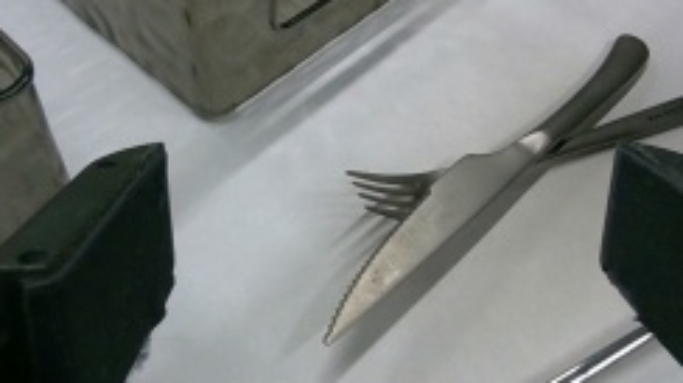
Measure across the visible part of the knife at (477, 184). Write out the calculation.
Physical size: about 1.9 cm
Opposite edges: (459, 163), (491, 201)
Size in the image = sqrt((491 - 459)^2 + (201 - 163)^2) = 50 px
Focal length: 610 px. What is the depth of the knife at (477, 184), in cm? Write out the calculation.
Distance = focal length * physical size / size in the image = 610 * 1.9 / 50 = 23.2 cm
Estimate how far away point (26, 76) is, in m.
0.160
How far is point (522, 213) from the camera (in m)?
0.240
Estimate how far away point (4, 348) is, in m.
0.062
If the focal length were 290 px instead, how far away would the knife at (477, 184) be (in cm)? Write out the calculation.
Distance = focal length * physical size / size in the image = 290 * 1.9 / 50 = 11.0 cm
